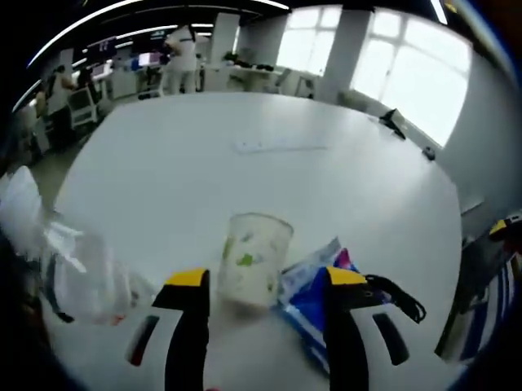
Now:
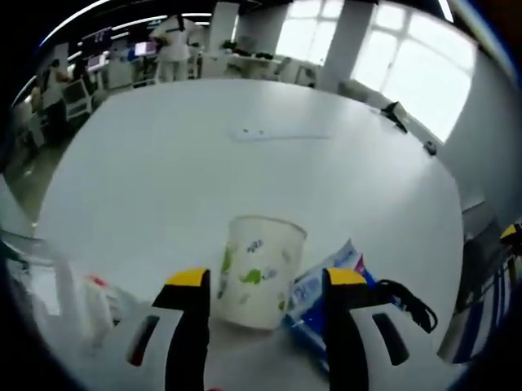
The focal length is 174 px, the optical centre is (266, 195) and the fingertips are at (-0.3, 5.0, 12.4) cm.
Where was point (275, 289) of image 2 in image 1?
[265, 272]
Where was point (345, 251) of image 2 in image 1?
[331, 247]
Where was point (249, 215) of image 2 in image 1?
[246, 212]
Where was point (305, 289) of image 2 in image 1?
[294, 278]
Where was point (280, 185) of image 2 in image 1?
[277, 190]
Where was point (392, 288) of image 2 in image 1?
[381, 284]
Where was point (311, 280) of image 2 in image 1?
[300, 271]
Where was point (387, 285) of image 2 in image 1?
[373, 280]
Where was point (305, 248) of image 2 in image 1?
[291, 241]
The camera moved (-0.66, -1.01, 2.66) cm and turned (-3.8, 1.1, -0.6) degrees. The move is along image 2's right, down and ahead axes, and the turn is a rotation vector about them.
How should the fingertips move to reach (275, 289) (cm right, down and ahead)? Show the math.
Same point in image 1: (265, 272)
Lens distortion: too large to triangulate
Estimated depth ≈ 9.3 cm
Right of the camera ≈ 0.5 cm
Down from the camera ≈ 5.7 cm
Offset = (right, down, depth) - fingertips = (0.5, 5.7, 9.3) - (-0.3, 5.0, 12.4) = (0.8, 0.7, -3.1) cm
Between the fingers? maybe
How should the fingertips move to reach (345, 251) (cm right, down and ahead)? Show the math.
Same point in image 1: (331, 247)
Lens distortion: too large to triangulate
Estimated depth ≈ 17.1 cm
Right of the camera ≈ 8.7 cm
Down from the camera ≈ 6.2 cm
Offset = (right, down, depth) - fingertips = (8.7, 6.2, 17.1) - (-0.3, 5.0, 12.4) = (9.0, 1.2, 4.7) cm
Between the fingers? no
